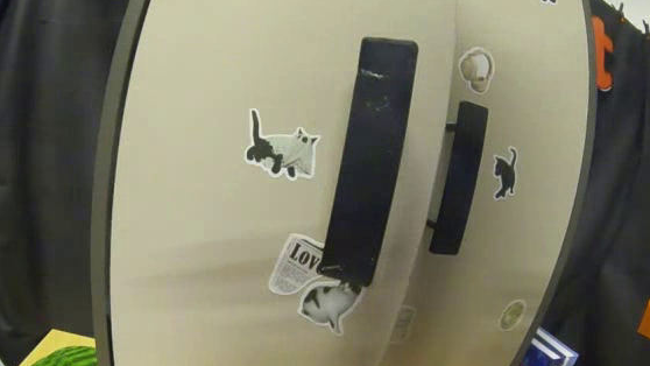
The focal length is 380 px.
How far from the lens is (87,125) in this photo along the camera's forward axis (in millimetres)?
580

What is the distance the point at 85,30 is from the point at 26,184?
0.35 m

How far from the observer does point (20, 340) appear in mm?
530

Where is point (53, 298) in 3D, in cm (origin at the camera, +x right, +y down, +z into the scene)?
(-56.9, 26.8, 59.5)

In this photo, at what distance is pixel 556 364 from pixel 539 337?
54 millimetres

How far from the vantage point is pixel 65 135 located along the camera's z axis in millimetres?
565

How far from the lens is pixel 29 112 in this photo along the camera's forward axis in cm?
52.4

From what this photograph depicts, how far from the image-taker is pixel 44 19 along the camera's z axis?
0.51 metres

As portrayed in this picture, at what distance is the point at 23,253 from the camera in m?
0.54

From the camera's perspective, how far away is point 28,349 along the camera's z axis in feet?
1.77

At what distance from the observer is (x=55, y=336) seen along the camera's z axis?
23.16 inches

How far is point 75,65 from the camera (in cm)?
55.3

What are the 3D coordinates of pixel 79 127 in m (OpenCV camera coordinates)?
(-0.445, -0.128, 0.574)

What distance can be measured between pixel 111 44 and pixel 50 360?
0.62 meters

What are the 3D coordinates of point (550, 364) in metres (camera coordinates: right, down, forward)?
(0.257, 0.212, 0.308)
